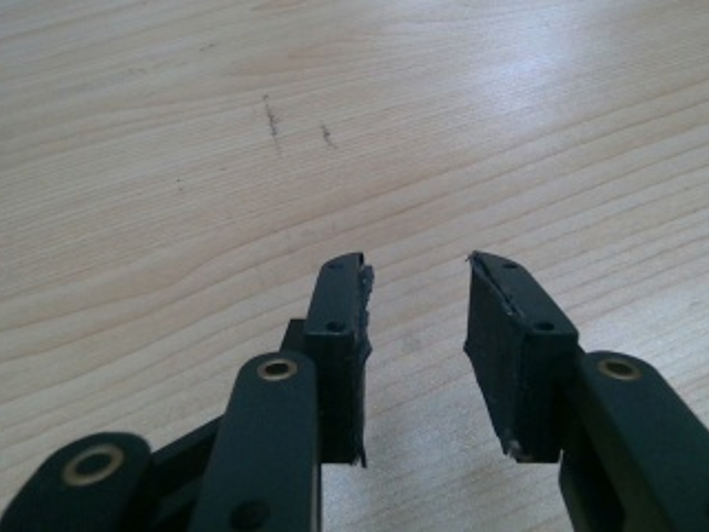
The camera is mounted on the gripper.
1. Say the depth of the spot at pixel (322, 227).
The camera is 17.7 cm from the spot at pixel (322, 227).
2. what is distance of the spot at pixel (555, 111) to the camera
Close to 19.5 cm.
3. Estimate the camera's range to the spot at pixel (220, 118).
The depth is 22.0 cm.
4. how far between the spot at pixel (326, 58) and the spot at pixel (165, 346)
Close to 15.6 cm.
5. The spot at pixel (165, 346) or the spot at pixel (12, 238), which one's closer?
The spot at pixel (165, 346) is closer.
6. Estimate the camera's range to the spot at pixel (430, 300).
It's 15.5 cm away.
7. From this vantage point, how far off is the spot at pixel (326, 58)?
Roughly 23.5 cm from the viewpoint.
